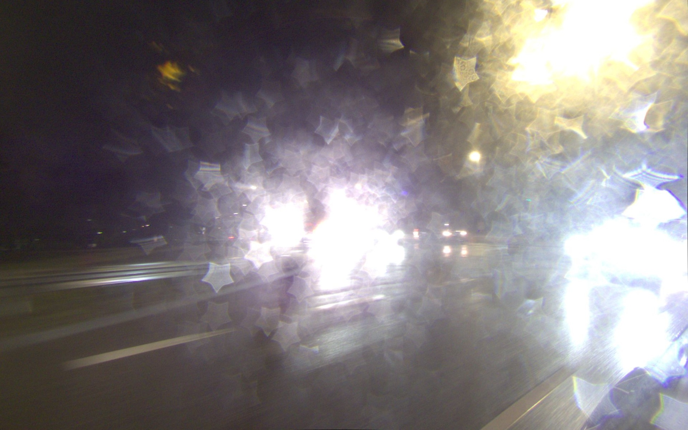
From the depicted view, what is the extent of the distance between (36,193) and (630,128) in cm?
8441

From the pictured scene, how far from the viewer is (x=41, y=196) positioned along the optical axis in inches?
1944

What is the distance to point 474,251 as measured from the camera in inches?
611

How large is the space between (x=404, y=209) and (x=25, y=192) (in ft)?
197

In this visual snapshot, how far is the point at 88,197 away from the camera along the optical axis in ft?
208

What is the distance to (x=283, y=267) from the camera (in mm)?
8908

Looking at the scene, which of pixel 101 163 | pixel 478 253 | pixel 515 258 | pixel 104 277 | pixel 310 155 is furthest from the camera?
pixel 101 163

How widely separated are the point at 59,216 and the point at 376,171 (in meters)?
46.1

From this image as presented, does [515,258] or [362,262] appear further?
[515,258]

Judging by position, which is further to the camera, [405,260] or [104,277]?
[405,260]

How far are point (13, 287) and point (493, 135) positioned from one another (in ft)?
157

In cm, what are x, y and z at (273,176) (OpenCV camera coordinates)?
(-301, -150, 1626)

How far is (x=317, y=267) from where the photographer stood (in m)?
10.0

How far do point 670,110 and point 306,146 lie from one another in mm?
53515

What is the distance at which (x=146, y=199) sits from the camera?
63836mm

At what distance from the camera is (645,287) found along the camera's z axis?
7.45 meters

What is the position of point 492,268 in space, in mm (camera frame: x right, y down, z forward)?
(4222, 1535, 9784)

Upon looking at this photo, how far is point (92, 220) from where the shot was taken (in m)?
51.4

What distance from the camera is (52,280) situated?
485 cm

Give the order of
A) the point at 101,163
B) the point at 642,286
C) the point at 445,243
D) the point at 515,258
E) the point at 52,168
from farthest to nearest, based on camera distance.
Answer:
the point at 101,163 → the point at 52,168 → the point at 445,243 → the point at 515,258 → the point at 642,286

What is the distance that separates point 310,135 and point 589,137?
37601 millimetres

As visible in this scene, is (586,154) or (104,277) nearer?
(104,277)

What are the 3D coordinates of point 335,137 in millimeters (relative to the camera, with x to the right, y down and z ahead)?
(-158, -3296, 16664)
